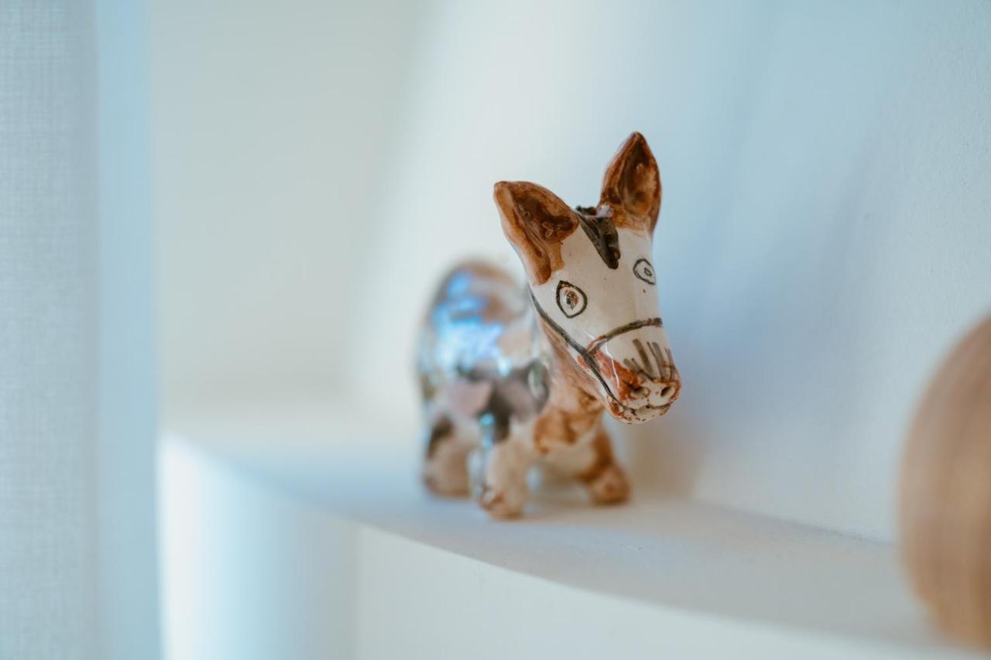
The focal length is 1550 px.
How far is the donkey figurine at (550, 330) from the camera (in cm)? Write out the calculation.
Edges: (627, 139), (624, 502)
Physical span ~ 7.9 cm
Span in the image = sqrt((627 - 624)**2 + (502 - 139)**2) = 363 px
Distance from the camera = focal length * physical span / span in the image = 1550 * 7.9 / 363 = 33.7 cm
